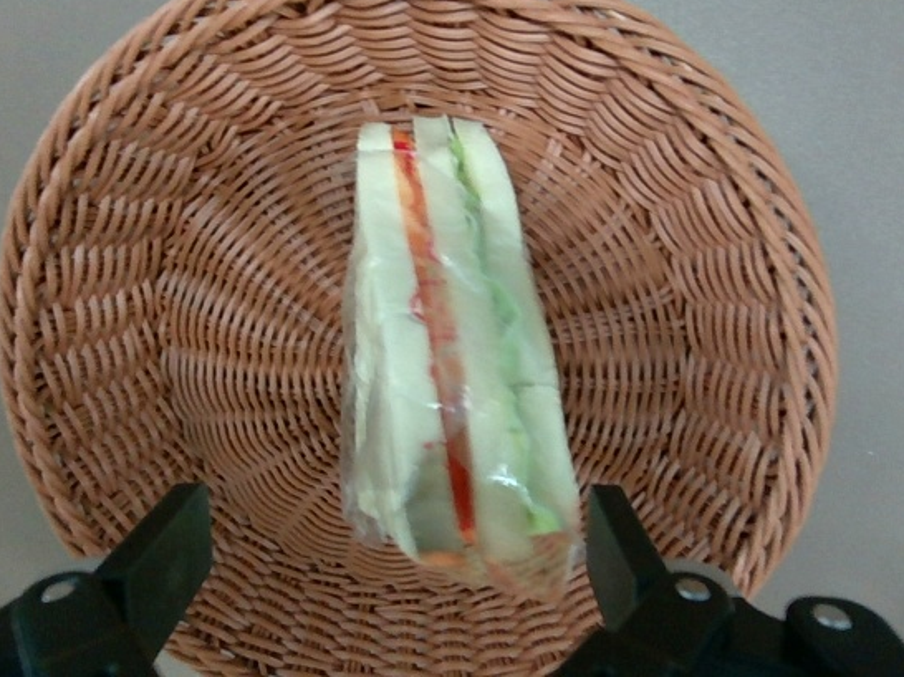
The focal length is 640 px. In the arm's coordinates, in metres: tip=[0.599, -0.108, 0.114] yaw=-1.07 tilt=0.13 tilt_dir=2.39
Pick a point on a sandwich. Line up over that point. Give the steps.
Sandwich: pixel (447, 381)
Spot straight below the gripper: (405, 490)
Gap right in the picture ≈ 0.010 m
Gap up in the picture ≈ 0.026 m
Picture right, in the arm's axes = (cos(yaw), sin(yaw)) = (cos(-1.07), sin(-1.07)) = (0.480, -0.877)
Picture up, in the arm's axes = (-sin(yaw), cos(yaw)) = (0.877, 0.480)
Move = gap right × picture right + gap up × picture up = 0.010 × (0.480, -0.877) + 0.026 × (0.877, 0.480) = (0.028, 0.004) m
Target = tip + move = (0.599, -0.108) + (0.028, 0.004) = (0.627, -0.104) m
Distance to move = √(0.028² + 0.004²) = 0.028 m
Lined up before the move (within 0.02 m)? 0.028 ≥ 0.02, so no
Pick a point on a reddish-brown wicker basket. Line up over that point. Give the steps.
Reddish-brown wicker basket: pixel (85, 216)
Spot straight below the gripper: (405, 490)
Gap right in the picture ≈ -0.128 m
Gap up in the picture ≈ 0.064 m
Picture right, in the arm's axes = (cos(yaw), sin(yaw)) = (cos(-1.07), sin(-1.07)) = (0.480, -0.877)
Picture up, in the arm's axes = (-sin(yaw), cos(yaw)) = (0.877, 0.480)
Move = gap right × picture right + gap up × picture up = -0.128 × (0.480, -0.877) + 0.064 × (0.877, 0.480) = (-0.005, 0.143) m
Target = tip + move = (0.599, -0.108) + (-0.005, 0.143) = (0.594, 0.035) m
Distance to move = √((-0.005)² + 0.143²) = 0.143 m
Lined up before the move (within 0.02 m)? 0.143 ≥ 0.02, so no
